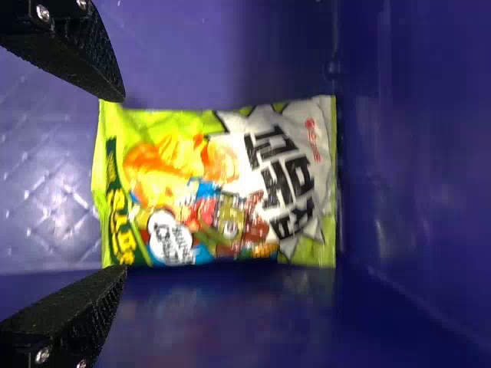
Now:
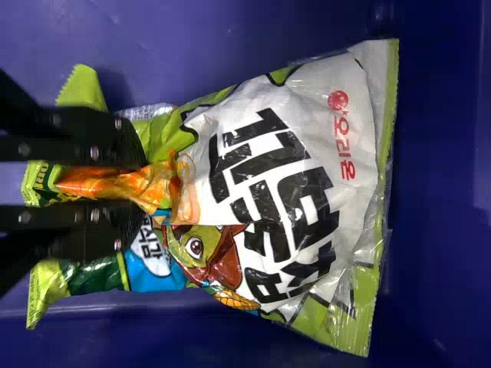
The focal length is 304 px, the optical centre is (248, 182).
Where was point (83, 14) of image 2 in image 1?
[142, 56]
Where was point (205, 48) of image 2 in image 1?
[221, 80]
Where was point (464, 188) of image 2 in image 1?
[377, 164]
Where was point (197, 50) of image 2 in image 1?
[216, 81]
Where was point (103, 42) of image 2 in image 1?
[155, 74]
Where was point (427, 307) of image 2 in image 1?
[363, 243]
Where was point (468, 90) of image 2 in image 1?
[376, 110]
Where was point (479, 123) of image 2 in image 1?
[381, 128]
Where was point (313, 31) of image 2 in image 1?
[290, 72]
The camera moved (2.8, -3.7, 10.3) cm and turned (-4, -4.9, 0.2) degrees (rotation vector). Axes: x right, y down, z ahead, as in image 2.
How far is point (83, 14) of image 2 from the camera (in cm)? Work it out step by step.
Same point in image 1: (142, 56)
Lens distortion: small
Corrected for the turn = (142, 56) rotated by (4, 4.9, -0.2) degrees = (167, 34)
Parallax in x = 167 - 83 = 84 px
Pixels from centre = 167 - 248 = -81 px
Depth = (focal length × move right - pixels from centre × move ahead) / parallax = (304 × 2.8 - (-81) × 10.3) / 84 = (851.2 - (-834.3)) / 84 = 1685.5 / 84 = 20.1 cm
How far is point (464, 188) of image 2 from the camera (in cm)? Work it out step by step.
Same point in image 1: (377, 164)
Lens distortion: small
Corrected for the turn = (377, 164) rotated by (4, 4.9, -0.2) degrees = (410, 141)
Parallax in x = 410 - 464 = -54 px
Pixels from centre = 410 - 248 = 162 px
Depth = (focal length × move right - pixels from centre × move ahead) / parallax = (304 × 2.8 - 162 × 10.3) / (-54) = (851.2 - 1668.6) / (-54) = -817.4 / (-54) = 15.1 cm
